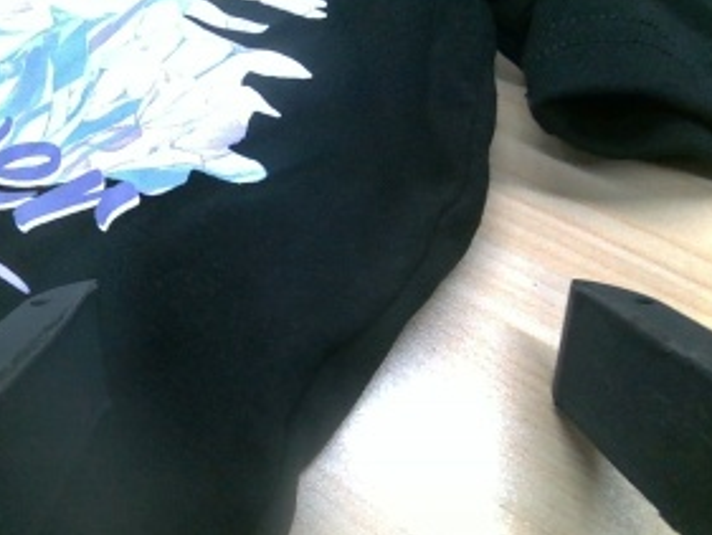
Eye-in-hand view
Question: distance from camera to the T-shirt near (231, 287)? In inches, please.
Answer: ~4.1 inches

Question: distance from camera to the spot at pixel (82, 183)? In inches, please.
Answer: ~4.5 inches

Question: distance from camera to the spot at pixel (181, 409)? In inches, please.
Answer: ~3.6 inches

Question: distance from camera to the spot at pixel (361, 523)? In inches, please.
Answer: ~3.6 inches

